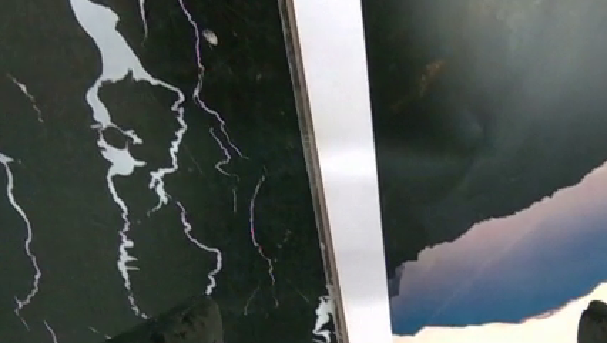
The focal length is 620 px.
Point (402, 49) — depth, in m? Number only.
0.163
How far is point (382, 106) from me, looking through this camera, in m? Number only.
0.171
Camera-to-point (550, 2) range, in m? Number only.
0.158
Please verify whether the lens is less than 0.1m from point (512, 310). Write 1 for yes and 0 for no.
0
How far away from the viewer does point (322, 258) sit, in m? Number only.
0.202
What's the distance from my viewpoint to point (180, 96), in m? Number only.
0.172
